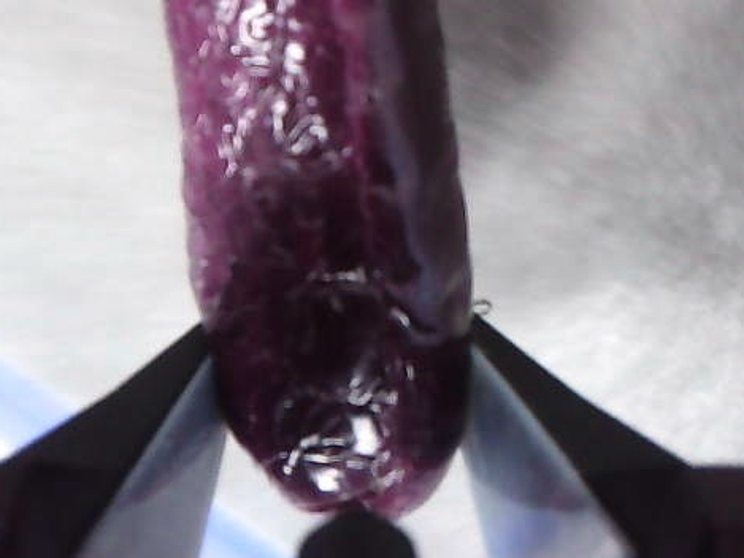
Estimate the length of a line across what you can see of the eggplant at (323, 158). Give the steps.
True size ~ 3.8 cm
Edges: (184, 171), (456, 146)
Size in the image = sqrt((456 - 184)**2 + (171 - 146)**2) = 273 px
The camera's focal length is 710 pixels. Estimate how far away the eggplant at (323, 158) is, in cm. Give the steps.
Depth = focal length * true size / size in the image = 710 * 3.8 / 273 = 9.9 cm
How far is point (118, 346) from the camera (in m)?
0.192
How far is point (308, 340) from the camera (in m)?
0.099
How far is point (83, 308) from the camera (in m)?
0.190
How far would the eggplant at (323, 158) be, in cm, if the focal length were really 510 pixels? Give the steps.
Depth = focal length * true size / size in the image = 510 * 3.8 / 273 = 7.1 cm
